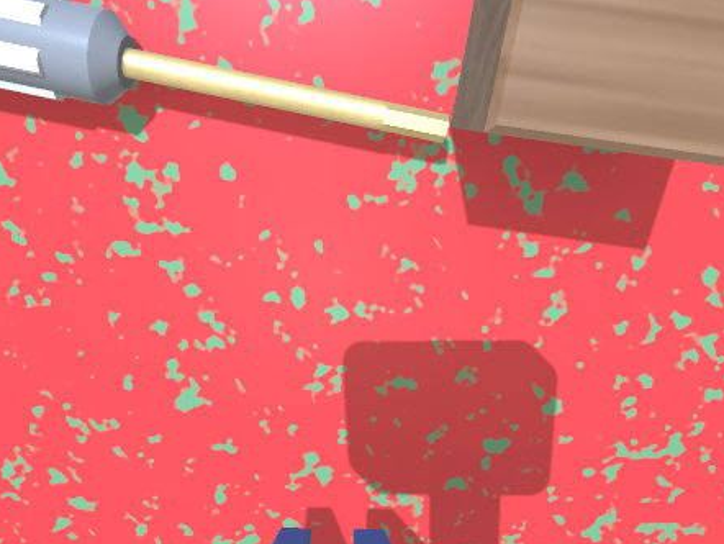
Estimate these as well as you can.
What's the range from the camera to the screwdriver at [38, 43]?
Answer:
About 7.9 centimeters from the camera.
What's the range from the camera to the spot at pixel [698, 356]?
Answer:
About 10.5 centimeters from the camera.
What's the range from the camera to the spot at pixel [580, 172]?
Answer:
About 9.7 centimeters from the camera.
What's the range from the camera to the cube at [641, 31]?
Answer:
About 6.2 centimeters from the camera.
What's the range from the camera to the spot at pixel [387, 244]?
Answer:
About 10.0 centimeters from the camera.
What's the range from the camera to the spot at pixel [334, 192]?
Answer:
About 9.8 centimeters from the camera.
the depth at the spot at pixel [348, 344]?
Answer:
The camera is 10.6 centimeters from the spot at pixel [348, 344].
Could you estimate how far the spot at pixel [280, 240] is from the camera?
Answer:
Around 10.0 centimeters.
